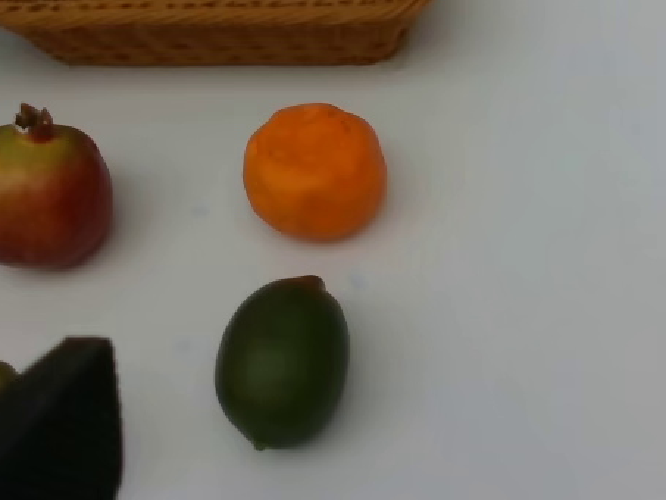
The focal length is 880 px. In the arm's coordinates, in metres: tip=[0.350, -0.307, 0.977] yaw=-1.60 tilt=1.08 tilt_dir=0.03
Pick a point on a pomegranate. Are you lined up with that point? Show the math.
Pomegranate: at (34, 194)
Spot straight below the gripper: below the picture
Gap right in the picture ≈ -0.189 m
Gap up in the picture ≈ 0.202 m
Picture right, in the arm's axes = (cos(yaw), sin(yaw)) = (cos(-1.60), sin(-1.60)) = (-0.029, -1.000)
Picture up, in the arm's axes = (-sin(yaw), cos(yaw)) = (1.000, -0.029)
Move = gap right × picture right + gap up × picture up = -0.189 × (-0.029, -1.000) + 0.202 × (1.000, -0.029) = (0.207, 0.183) m
Target = tip + move = (0.350, -0.307) + (0.207, 0.183) = (0.557, -0.124) m
Length of the move = √(0.207² + 0.183²) = 0.276 m
Lined up (within 0.02 m)? 0.276 ≥ 0.02, so no
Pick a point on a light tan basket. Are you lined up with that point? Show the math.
Light tan basket: at (200, 37)
Spot straight below the gripper: below the picture
Gap right in the picture ≈ -0.135 m
Gap up in the picture ≈ 0.339 m
Picture right, in the arm's axes = (cos(yaw), sin(yaw)) = (cos(-1.60), sin(-1.60)) = (-0.029, -1.000)
Picture up, in the arm's axes = (-sin(yaw), cos(yaw)) = (1.000, -0.029)
Move = gap right × picture right + gap up × picture up = -0.135 × (-0.029, -1.000) + 0.339 × (1.000, -0.029) = (0.343, 0.125) m
Target = tip + move = (0.350, -0.307) + (0.343, 0.125) = (0.693, -0.182) m
Length of the move = √(0.343² + 0.125²) = 0.365 m
Lined up (within 0.02 m)? 0.365 ≥ 0.02, so no
